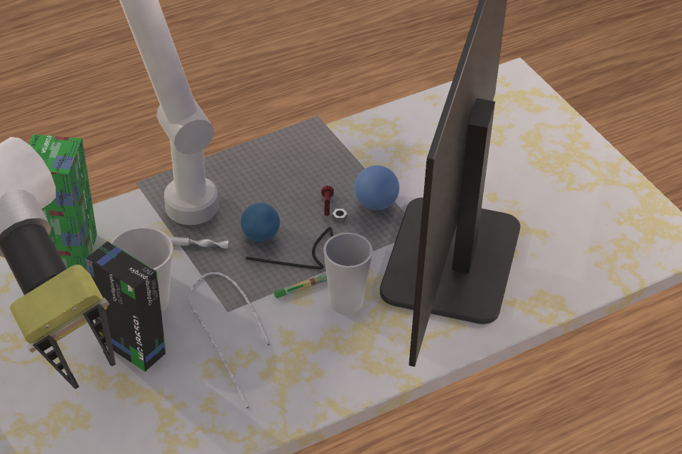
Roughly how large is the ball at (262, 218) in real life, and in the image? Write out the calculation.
Physical size ≈ 5.5 cm
Edges: (246, 235), (273, 208)
Size in pixels = √((273 − 246)² + (235 − 208)²) = 38 px
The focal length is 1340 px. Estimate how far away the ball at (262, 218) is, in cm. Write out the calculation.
Distance = focal length × physical size ÷ size in pixels = 1340 × 5.5 ÷ 38 = 193.9 cm
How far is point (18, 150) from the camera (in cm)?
146.8
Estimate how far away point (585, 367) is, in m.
2.69
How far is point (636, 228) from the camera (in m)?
1.97
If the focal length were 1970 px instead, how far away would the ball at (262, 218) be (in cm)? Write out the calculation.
Distance = focal length × physical size ÷ size in pixels = 1970 × 5.5 ÷ 38 = 285.1 cm
